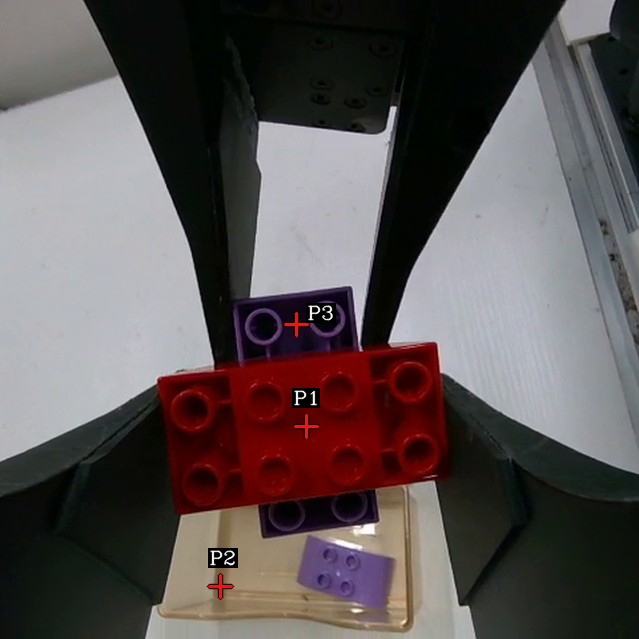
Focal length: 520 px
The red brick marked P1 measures 1.3 inches across.
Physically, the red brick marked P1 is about 2.5 inches in length.
